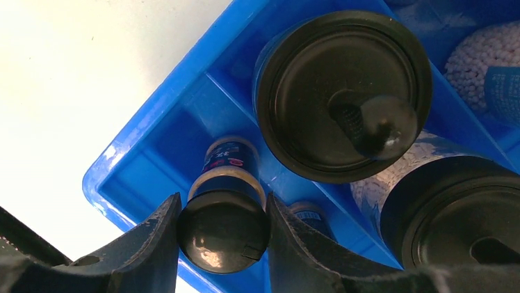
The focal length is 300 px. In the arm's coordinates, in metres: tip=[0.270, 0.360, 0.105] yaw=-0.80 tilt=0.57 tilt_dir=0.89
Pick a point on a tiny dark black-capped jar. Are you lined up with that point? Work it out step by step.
Tiny dark black-capped jar: pixel (224, 226)
Spot straight below the gripper: (224, 201)
Error right in the image: about 0.003 m
Error up in the image: about 0.003 m
Image right, in the arm's axes = (cos(yaw), sin(yaw)) = (cos(-0.80), sin(-0.80)) = (0.697, -0.717)
Image up, in the arm's axes = (-sin(yaw), cos(yaw)) = (0.717, 0.697)
Move = error right * image right + error up * image up = 0.003 * (0.697, -0.717) + 0.003 * (0.717, 0.697) = (0.004, 0.000) m
Target = tip + move = (0.270, 0.360) + (0.004, 0.000) = (0.274, 0.360) m
Length of the move = sqrt(0.004^2 + 0.000^2) = 0.004 m
Lined up (within 0.02 m)? 0.004 < 0.02, so yes
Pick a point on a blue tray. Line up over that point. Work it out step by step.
Blue tray: pixel (197, 109)
Spot straight below the gripper: (224, 201)
Error right in the image: about -0.026 m
Error up in the image: about 0.034 m
Image right, in the arm's axes = (cos(yaw), sin(yaw)) = (cos(-0.80), sin(-0.80)) = (0.697, -0.717)
Image up, in the arm's axes = (-sin(yaw), cos(yaw)) = (0.717, 0.697)
Move = error right * image right + error up * image up = -0.026 * (0.697, -0.717) + 0.034 * (0.717, 0.697) = (0.006, 0.042) m
Target = tip + move = (0.270, 0.360) + (0.006, 0.042) = (0.276, 0.402) m
Length of the move = sqrt(0.006^2 + 0.042^2) = 0.042 m
Lined up already (within 0.02 m)? 0.042 >= 0.02, so no
